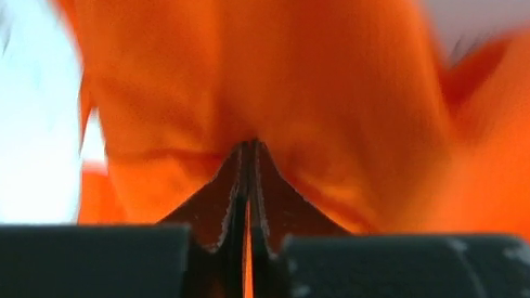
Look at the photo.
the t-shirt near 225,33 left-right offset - 0.7 cm to the left
